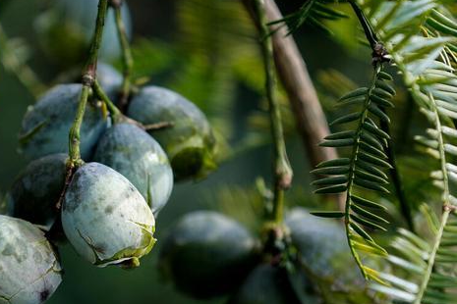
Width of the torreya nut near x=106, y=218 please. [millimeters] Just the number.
26
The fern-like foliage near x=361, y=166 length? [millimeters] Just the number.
50
